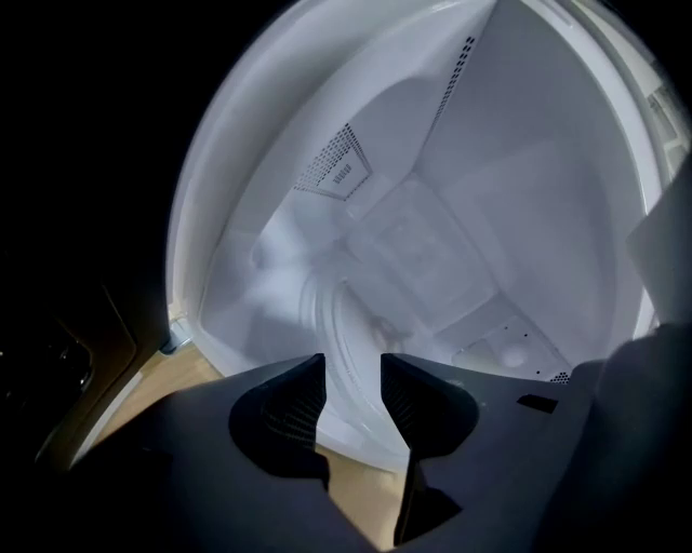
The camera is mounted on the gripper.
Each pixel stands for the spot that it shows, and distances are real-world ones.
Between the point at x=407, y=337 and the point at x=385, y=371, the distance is 16.8 centimeters.
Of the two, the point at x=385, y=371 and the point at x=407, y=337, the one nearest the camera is the point at x=385, y=371.
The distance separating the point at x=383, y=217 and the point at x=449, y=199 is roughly 11.2 centimeters.
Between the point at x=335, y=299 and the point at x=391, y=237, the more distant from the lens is the point at x=391, y=237.
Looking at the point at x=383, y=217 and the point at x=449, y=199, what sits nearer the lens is the point at x=449, y=199.
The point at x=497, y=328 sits 20.4 centimeters from the camera.
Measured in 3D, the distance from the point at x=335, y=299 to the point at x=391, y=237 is 17.0 centimeters.
